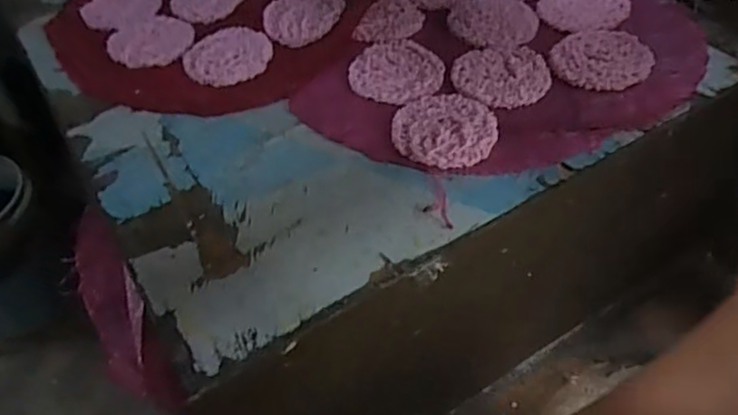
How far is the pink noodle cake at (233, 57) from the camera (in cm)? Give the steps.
Endpoints: (185, 72), (271, 42)
True size ≈ 8.3 cm
Apparent size = √((271 - 185)² + (72 - 42)²) = 91 px
Focal length ≈ 640 px
Distance = focal length · true size / apparent size = 640 · 8.3 / 91 = 58.4 cm
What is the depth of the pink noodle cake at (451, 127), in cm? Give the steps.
Endpoints: (391, 132), (498, 133)
True size ≈ 8.2 cm
Apparent size = √((498 - 391)² + (133 - 132)²) = 107 px
Distance = focal length · true size / apparent size = 640 · 8.2 / 107 = 49.0 cm
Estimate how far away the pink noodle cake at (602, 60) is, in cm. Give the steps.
Endpoints: (548, 61), (655, 61)
True size ≈ 8.9 cm
Apparent size = 655 - 548 = 107 px
Distance = focal length · true size / apparent size = 640 · 8.9 / 107 = 53.2 cm
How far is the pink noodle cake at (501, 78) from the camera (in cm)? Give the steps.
Endpoints: (451, 80), (550, 75)
True size ≈ 8.3 cm
Apparent size = √((550 - 451)² + (80 - 75)²) = 99 px
Distance = focal length · true size / apparent size = 640 · 8.3 / 99 = 53.7 cm
